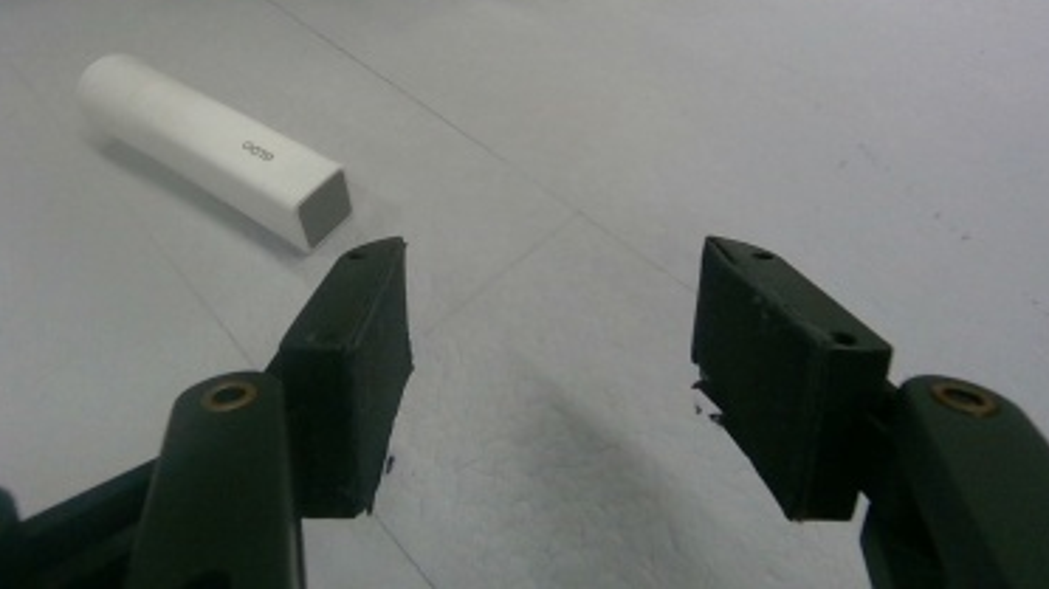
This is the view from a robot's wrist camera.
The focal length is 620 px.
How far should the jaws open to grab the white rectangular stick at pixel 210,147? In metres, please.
Best guess: 0.023 metres.
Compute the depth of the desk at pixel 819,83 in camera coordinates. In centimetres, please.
Roughly 21.7 centimetres from the viewpoint.
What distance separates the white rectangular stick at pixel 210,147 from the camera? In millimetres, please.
Approximately 162 millimetres.
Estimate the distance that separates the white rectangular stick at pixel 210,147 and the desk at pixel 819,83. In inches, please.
Close to 7.9 inches.
